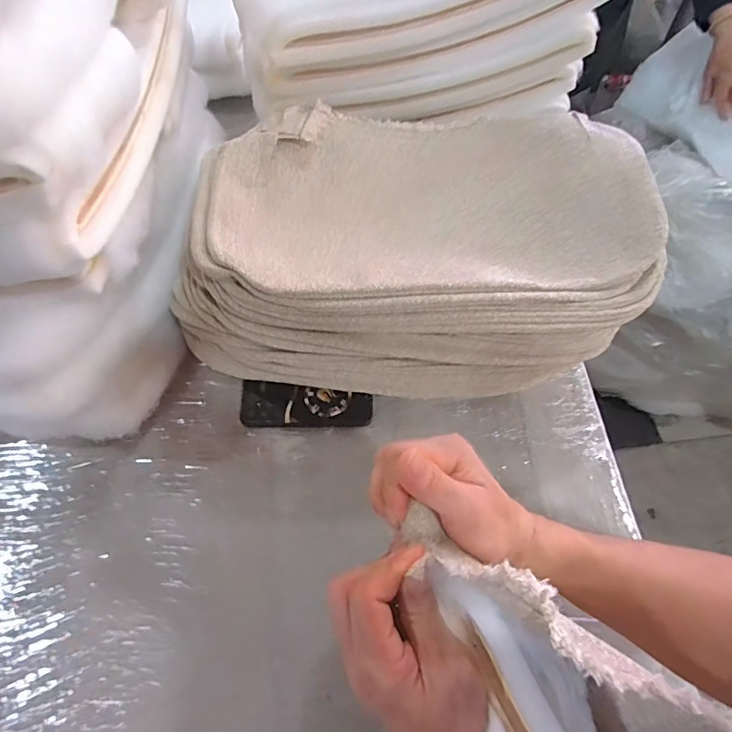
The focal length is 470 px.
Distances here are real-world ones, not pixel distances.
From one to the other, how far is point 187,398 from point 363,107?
1.502 feet

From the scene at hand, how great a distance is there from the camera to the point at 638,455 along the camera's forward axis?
1.267 m

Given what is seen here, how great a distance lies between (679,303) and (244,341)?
881 millimetres

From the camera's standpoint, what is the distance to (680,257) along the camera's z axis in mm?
913

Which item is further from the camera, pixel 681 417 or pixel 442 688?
pixel 681 417

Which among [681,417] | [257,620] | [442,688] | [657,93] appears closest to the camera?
[442,688]

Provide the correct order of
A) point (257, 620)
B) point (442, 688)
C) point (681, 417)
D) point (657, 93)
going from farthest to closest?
point (681, 417)
point (657, 93)
point (257, 620)
point (442, 688)

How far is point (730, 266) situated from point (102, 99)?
40.33 inches

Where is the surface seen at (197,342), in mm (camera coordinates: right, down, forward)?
(-209, -29, 585)

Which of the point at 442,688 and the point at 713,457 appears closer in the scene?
the point at 442,688

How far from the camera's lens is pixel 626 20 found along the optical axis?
1233 mm

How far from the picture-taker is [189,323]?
21.91 inches

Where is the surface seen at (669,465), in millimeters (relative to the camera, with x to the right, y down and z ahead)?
(806, 265, 1251)

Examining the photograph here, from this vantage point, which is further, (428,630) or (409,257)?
(409,257)

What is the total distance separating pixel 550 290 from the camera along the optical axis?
0.443 metres

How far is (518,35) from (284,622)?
2.486 ft

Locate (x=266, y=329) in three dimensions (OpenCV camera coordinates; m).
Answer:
(-0.103, -0.037, 0.485)

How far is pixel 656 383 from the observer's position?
3.841 feet

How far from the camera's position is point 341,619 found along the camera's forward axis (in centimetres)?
29.6

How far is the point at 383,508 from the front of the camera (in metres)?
0.337

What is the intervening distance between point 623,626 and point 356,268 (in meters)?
0.363

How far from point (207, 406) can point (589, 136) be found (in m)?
0.545

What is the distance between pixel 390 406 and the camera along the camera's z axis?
23.69 inches
